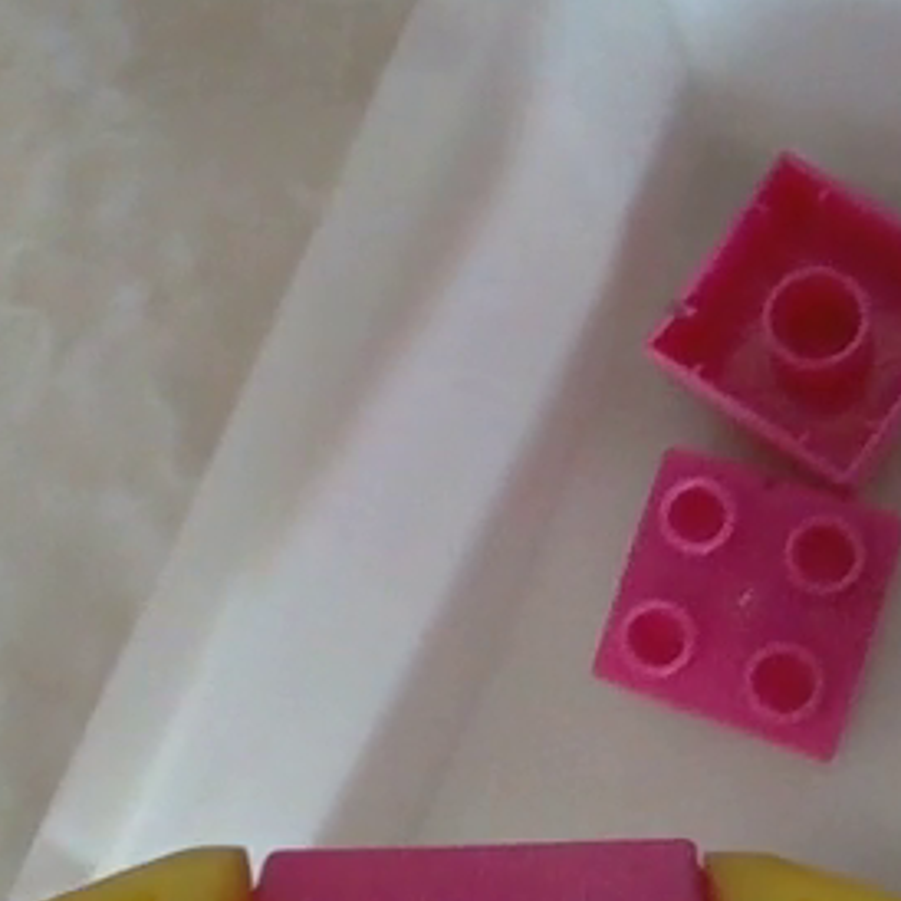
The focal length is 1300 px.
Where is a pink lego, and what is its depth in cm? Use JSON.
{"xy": [827, 317], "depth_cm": 16.7}
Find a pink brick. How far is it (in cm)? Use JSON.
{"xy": [751, 596], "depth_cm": 16.2}
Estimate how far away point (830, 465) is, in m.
0.161
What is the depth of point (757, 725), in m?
0.159
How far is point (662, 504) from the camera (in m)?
0.164
